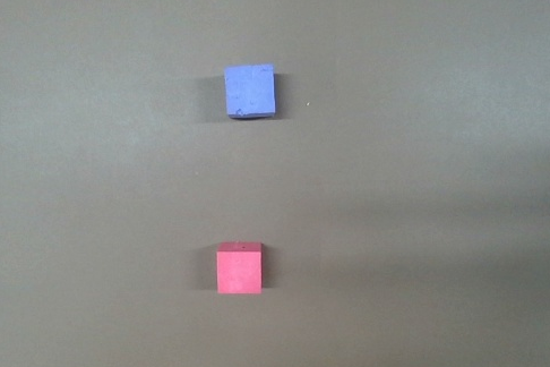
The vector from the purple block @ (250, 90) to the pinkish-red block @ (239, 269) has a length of 9 in.
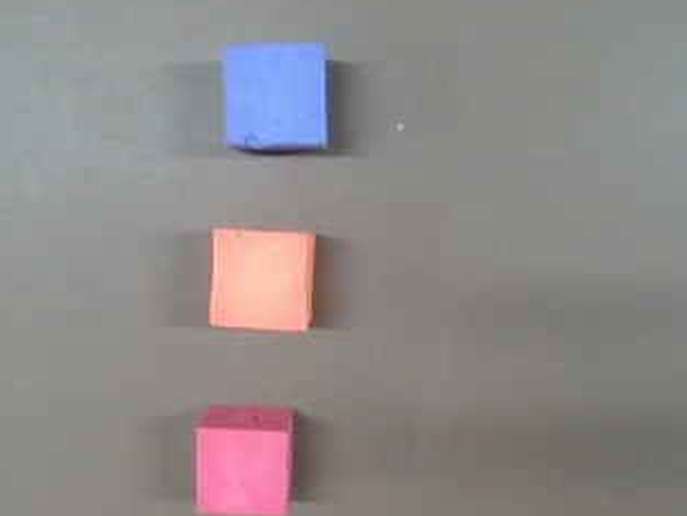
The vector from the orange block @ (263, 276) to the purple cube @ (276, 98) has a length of 4 in.
